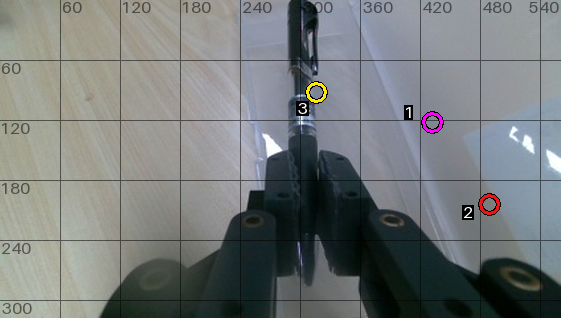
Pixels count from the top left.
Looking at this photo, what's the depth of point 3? roughly 175 mm
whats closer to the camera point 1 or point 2 point 2
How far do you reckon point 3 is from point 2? roughly 107 mm
